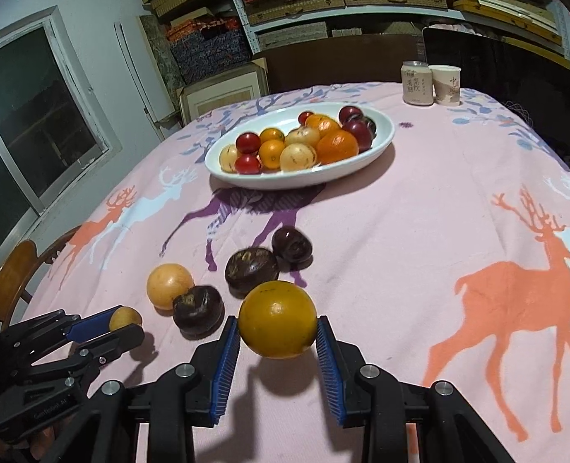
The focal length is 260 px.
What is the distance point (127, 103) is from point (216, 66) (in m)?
0.610

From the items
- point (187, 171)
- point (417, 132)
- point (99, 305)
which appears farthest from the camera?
point (187, 171)

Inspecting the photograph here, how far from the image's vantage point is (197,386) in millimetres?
66

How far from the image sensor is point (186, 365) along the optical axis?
0.072 metres

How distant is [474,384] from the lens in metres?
0.096

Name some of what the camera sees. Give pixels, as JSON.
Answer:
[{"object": "wooden chair", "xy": [18, 277]}]

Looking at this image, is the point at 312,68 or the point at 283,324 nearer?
the point at 283,324

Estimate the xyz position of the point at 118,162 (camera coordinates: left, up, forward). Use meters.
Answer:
(0.960, 0.432, 1.221)

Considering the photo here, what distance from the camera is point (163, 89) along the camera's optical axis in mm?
1395

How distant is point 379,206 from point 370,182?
0.043 meters

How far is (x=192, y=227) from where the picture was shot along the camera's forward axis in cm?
27.7

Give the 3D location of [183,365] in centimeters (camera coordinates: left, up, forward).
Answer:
(3.4, -4.4, 7.2)

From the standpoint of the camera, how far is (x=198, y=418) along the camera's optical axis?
0.056m

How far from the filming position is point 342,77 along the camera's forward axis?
1158 millimetres

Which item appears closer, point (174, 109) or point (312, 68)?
point (312, 68)

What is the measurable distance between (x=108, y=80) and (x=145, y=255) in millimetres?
1477

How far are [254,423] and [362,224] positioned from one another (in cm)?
17.6

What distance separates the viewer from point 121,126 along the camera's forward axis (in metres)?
1.190
